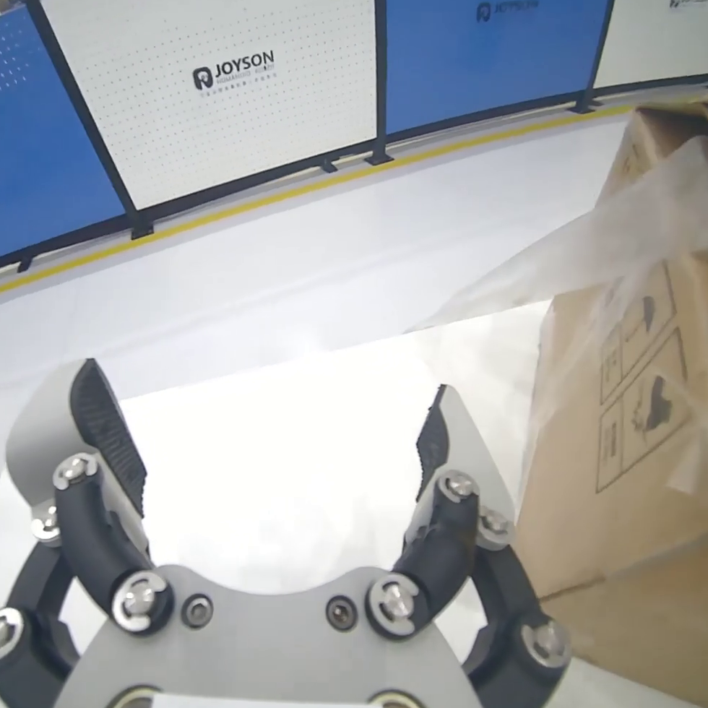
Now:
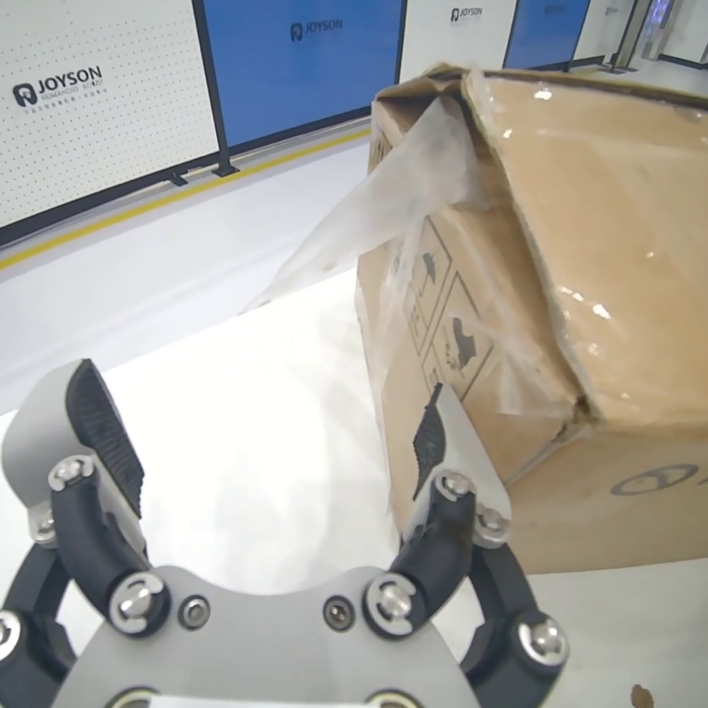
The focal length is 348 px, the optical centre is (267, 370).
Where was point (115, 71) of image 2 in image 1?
[287, 56]
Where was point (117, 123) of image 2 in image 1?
[280, 107]
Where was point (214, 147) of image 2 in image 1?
[372, 134]
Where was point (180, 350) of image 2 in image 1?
[336, 360]
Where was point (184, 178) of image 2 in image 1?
[335, 164]
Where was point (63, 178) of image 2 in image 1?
[223, 158]
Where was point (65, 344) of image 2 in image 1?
[204, 315]
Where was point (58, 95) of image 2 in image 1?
[232, 79]
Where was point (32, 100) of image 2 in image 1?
[209, 83]
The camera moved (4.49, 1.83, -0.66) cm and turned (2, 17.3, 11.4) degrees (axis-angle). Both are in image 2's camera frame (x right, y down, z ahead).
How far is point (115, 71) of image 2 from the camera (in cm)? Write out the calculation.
Match in image 1: (287, 56)
Lens distortion: too large to triangulate
Estimated depth: about 156.0 cm
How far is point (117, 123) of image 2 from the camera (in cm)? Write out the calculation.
Match in image 1: (280, 107)
Lens distortion: too large to triangulate
Estimated depth: about 170.3 cm
